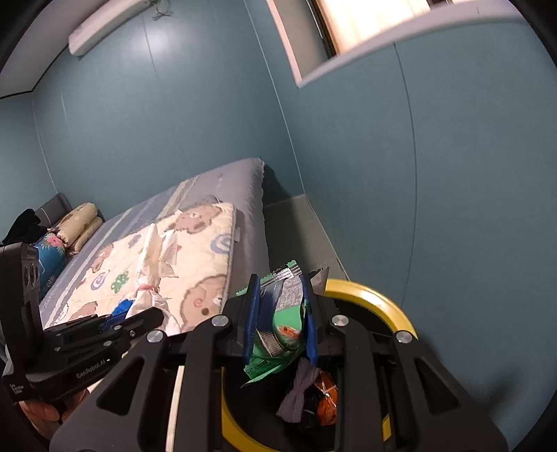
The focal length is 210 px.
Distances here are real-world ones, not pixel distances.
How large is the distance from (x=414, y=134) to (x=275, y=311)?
280 mm

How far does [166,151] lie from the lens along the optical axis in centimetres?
154.8

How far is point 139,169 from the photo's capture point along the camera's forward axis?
1586 millimetres

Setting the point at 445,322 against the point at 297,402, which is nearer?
the point at 445,322

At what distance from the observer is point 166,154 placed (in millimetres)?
1563

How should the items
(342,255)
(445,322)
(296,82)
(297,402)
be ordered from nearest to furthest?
(445,322) < (297,402) < (296,82) < (342,255)

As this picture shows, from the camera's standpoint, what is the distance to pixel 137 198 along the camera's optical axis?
171.3 cm

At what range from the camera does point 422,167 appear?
9.39 inches

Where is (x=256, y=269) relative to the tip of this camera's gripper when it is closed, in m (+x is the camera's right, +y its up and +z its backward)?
(-0.068, -0.085, -0.447)

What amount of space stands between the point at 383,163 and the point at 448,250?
0.201 m

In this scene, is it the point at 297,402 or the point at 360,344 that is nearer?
the point at 360,344

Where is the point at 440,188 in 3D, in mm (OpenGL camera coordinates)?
(203, 47, -213)

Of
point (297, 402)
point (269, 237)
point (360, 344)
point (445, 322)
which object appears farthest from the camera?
point (269, 237)

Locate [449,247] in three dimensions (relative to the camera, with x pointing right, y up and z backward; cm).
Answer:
(22.5, -3.0, -22.0)

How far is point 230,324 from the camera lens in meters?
0.077

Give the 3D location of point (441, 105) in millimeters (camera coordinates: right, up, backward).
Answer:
(175, 130, -156)

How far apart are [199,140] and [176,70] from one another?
66.6cm

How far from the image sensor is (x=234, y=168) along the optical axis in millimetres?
1445

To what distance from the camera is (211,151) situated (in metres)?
1.608

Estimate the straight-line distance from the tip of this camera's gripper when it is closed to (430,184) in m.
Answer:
0.244

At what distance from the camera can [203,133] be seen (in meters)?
1.523

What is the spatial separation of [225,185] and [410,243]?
980 millimetres

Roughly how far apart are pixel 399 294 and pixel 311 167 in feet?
2.827

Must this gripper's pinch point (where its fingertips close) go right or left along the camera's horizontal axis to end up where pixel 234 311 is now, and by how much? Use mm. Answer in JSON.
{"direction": "left", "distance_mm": 22}

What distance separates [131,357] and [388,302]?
0.281m

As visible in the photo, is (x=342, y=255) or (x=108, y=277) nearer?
(x=108, y=277)

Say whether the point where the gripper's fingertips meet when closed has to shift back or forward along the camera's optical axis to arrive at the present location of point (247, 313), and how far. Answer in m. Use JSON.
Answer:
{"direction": "back", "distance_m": 0.043}
